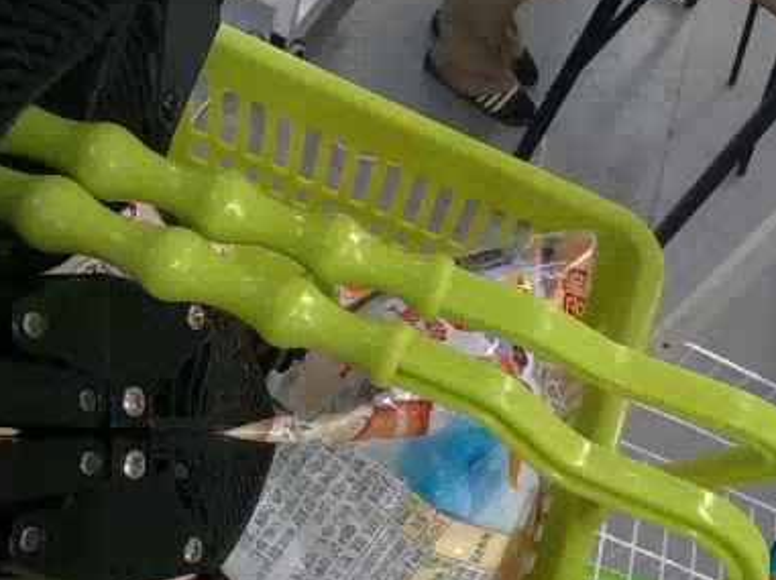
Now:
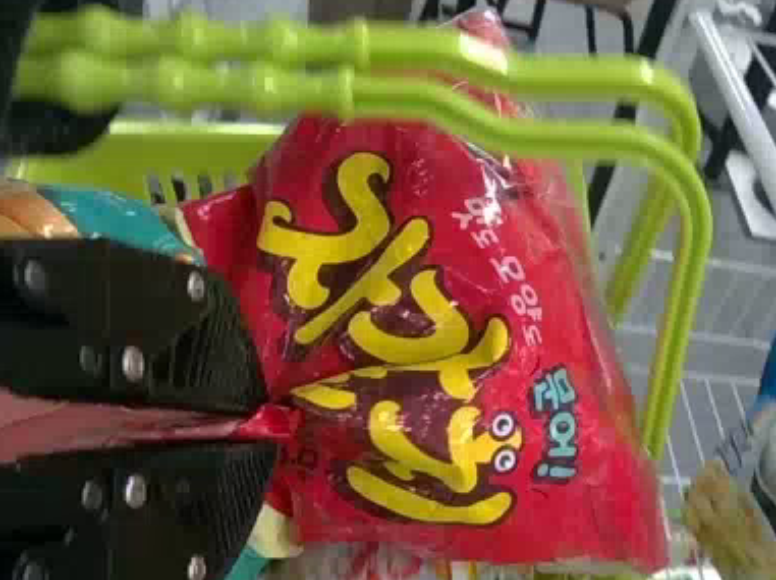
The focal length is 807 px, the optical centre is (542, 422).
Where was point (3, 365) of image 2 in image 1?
on the gripper
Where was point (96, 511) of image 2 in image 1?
on the gripper
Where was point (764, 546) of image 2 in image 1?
out of view
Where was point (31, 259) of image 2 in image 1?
on the gripper
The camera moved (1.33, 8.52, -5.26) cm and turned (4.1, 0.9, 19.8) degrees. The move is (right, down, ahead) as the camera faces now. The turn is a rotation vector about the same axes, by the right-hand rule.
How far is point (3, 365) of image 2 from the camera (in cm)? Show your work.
Same point in image 1: it moves with the camera, so can't triangulate
Depth ≈ 10.3 cm
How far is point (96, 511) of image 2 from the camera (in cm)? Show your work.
Same point in image 1: it moves with the camera, so can't triangulate
Depth ≈ 11.9 cm
